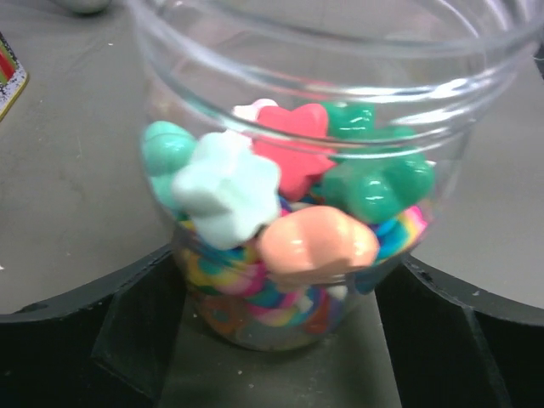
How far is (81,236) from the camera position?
154 mm

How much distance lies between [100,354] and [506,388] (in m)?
0.09

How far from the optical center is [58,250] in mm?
149

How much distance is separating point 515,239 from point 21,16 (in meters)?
0.36

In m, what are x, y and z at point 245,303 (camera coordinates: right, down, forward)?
(-0.009, 0.029, 0.097)

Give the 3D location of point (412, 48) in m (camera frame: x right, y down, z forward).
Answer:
(0.111, -0.127, 0.269)

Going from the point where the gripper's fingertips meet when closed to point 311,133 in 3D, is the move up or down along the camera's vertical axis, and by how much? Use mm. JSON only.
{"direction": "up", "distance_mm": 39}

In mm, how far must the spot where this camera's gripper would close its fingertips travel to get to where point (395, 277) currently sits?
54

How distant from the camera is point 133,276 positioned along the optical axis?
100 millimetres

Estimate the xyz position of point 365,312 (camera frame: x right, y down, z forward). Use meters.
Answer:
(0.040, 0.048, 0.147)

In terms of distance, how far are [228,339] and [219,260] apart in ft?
0.20

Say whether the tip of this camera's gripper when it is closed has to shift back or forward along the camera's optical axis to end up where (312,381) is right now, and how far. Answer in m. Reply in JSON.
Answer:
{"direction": "back", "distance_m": 0.020}

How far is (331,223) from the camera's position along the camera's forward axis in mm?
70

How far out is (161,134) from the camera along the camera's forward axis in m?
0.08

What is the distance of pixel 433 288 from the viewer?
3.50 inches

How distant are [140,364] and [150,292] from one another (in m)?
0.02

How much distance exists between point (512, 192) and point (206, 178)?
195mm

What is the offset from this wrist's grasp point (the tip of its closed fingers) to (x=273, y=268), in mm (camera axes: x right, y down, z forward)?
(-2, -5, -77)

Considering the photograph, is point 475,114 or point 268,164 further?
point 475,114

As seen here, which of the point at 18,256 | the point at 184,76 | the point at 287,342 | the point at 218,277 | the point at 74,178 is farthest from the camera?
the point at 184,76

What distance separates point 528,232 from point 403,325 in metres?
0.12

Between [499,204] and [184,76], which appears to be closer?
[499,204]

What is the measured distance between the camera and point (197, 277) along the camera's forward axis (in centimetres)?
10.0

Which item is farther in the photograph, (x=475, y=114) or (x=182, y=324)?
(x=475, y=114)

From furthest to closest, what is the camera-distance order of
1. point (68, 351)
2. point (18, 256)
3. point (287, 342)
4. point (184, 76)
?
1. point (184, 76)
2. point (18, 256)
3. point (287, 342)
4. point (68, 351)

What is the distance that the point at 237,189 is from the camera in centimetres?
7.2

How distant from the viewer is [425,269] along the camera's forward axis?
10.5 centimetres
